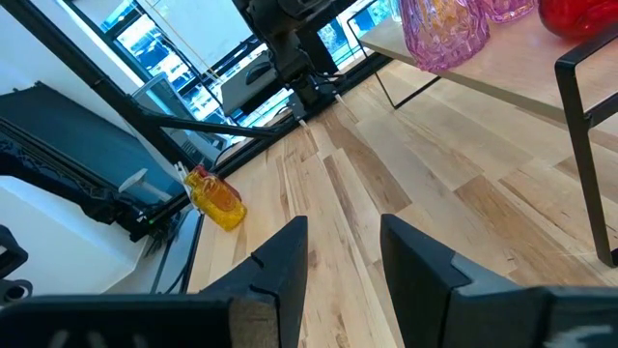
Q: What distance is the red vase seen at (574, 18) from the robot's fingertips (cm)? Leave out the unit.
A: 21
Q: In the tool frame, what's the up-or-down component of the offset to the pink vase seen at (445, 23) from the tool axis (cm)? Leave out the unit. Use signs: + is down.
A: -8
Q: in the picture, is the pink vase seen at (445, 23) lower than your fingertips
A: no
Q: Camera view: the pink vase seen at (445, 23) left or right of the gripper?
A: right
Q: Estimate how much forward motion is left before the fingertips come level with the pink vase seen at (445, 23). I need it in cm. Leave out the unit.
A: 20
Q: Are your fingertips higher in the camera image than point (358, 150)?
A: no
